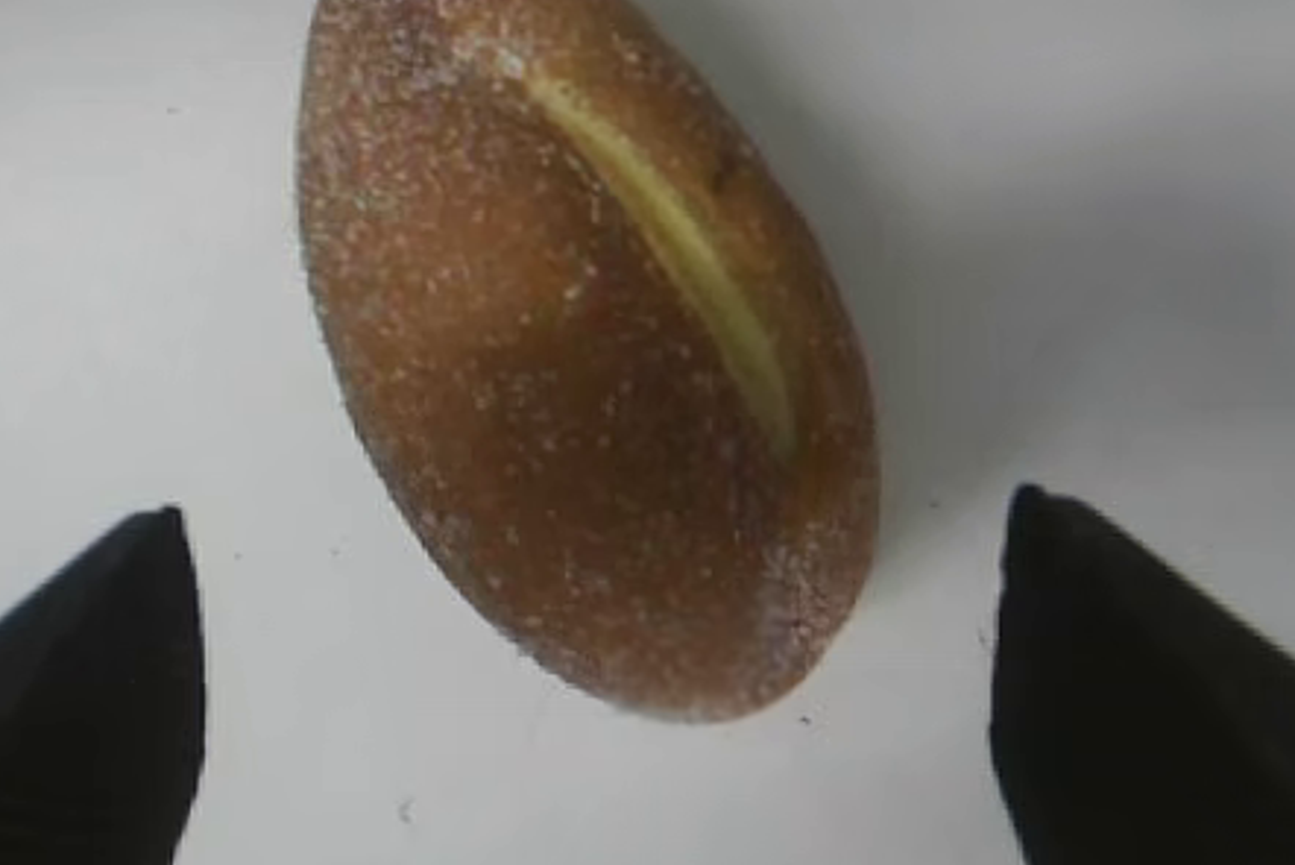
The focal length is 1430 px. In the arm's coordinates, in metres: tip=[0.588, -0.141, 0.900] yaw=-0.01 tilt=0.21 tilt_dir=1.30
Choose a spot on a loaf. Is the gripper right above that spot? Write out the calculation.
Loaf: at (584, 312)
Where the gripper would land: (569, 439)
Offset right in the image ≈ 0.003 m
Offset up in the image ≈ 0.014 m
Image right, in the arm's axes = (cos(yaw), sin(yaw)) = (cos(-0.01), sin(-0.01)) = (1.000, -0.010)
Image up, in the arm's axes = (-sin(yaw), cos(yaw)) = (0.010, 1.000)
Move = offset right · image right + offset up · image up = 0.003 · (1.000, -0.010) + 0.014 · (0.010, 1.000) = (0.003, 0.014) m
Goal = tip + move = (0.588, -0.141) + (0.003, 0.014) = (0.591, -0.127) m
Length of the move = √(0.003² + 0.014²) = 0.014 m
Lined up (within 0.02 m)? 0.014 < 0.02, so yes
